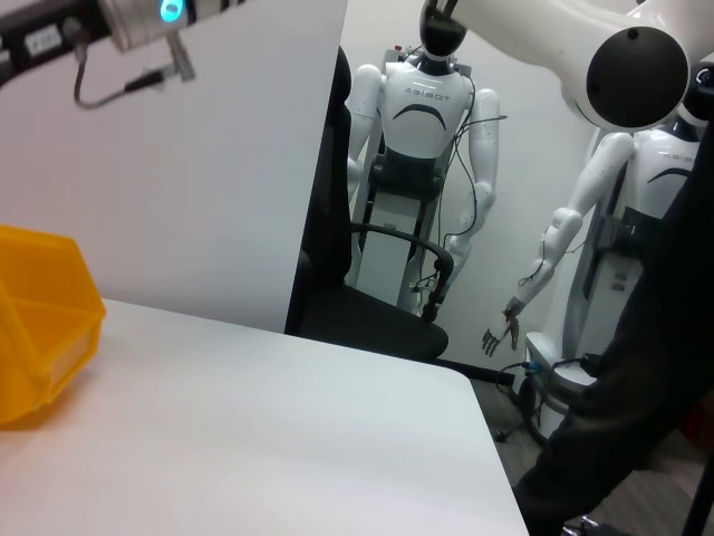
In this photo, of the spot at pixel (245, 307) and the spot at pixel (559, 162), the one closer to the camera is the spot at pixel (245, 307).
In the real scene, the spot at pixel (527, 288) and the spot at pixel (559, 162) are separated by 0.59m, point to point.
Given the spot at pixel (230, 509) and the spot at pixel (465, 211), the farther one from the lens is the spot at pixel (465, 211).
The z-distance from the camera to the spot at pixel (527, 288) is 2.58m.
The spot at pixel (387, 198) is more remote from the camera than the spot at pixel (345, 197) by 0.55m.
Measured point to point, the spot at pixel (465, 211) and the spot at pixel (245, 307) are 1.65m apart.
